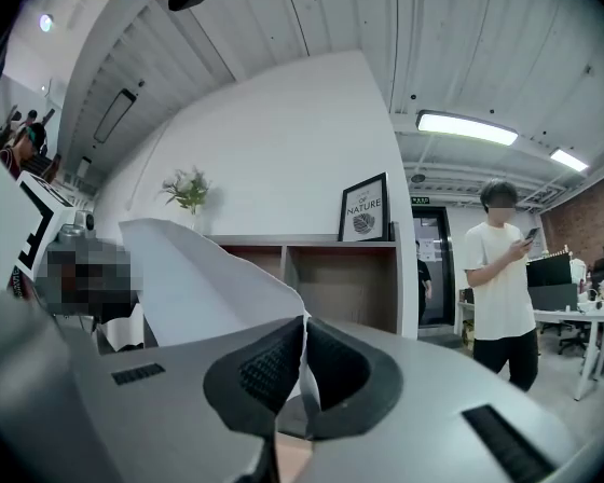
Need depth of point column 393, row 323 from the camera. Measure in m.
0.311
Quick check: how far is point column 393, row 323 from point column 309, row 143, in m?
0.689
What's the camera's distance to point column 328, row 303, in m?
0.451
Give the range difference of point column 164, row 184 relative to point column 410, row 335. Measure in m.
0.160
